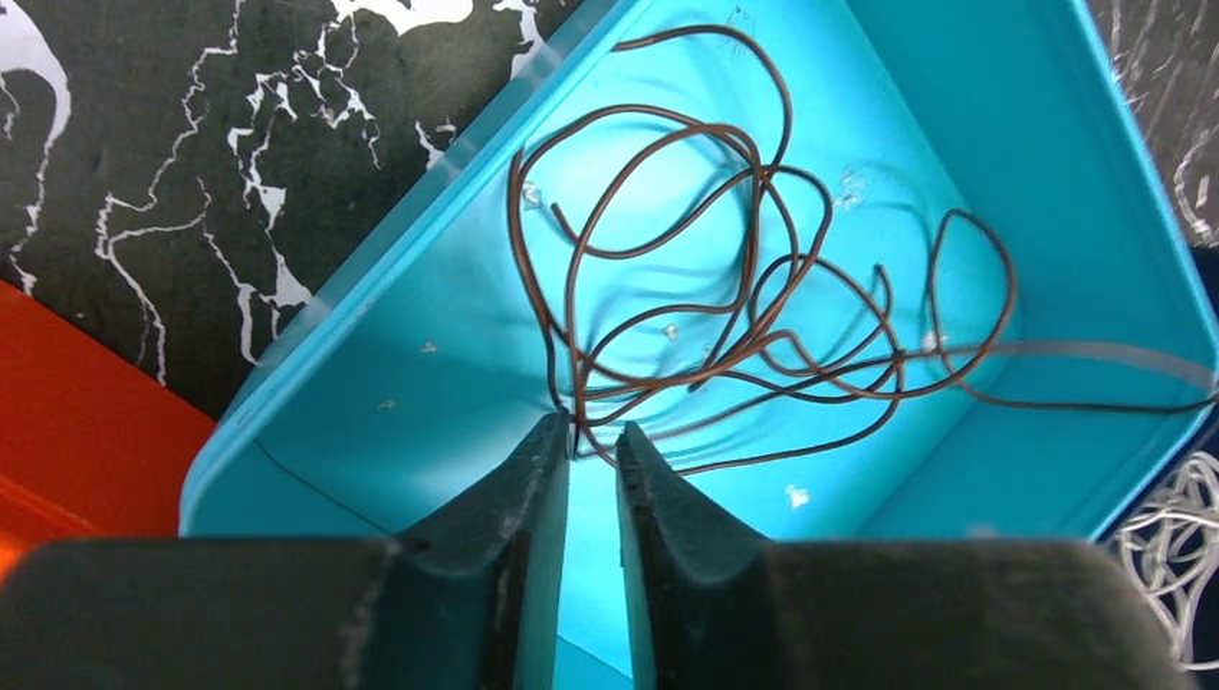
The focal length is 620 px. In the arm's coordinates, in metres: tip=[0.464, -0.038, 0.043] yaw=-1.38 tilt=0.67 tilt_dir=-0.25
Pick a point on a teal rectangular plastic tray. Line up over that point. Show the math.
Teal rectangular plastic tray: pixel (962, 111)
Going straight down, the gripper lands at: (565, 397)
Gap right in the picture ≈ 0.102 m
Gap up in the picture ≈ 0.074 m
Picture right, in the arm's axes = (cos(yaw), sin(yaw)) = (cos(-1.38), sin(-1.38)) = (0.190, -0.982)
Picture up, in the arm's axes = (-sin(yaw), cos(yaw)) = (0.982, 0.190)
Move = gap right * picture right + gap up * picture up = 0.102 * (0.190, -0.982) + 0.074 * (0.982, 0.190) = (0.092, -0.086) m
New position = tip + move = (0.464, -0.038) + (0.092, -0.086) = (0.556, -0.124) m
Length of the move = sqrt(0.092^2 + (-0.086)^2) = 0.126 m
Lined up to begin with (within 0.02 m)? 0.126 >= 0.02, so no
